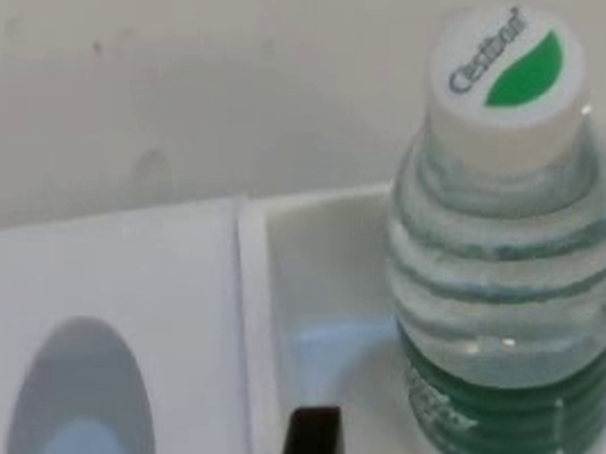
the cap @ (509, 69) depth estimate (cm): 26
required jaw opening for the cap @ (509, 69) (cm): 3
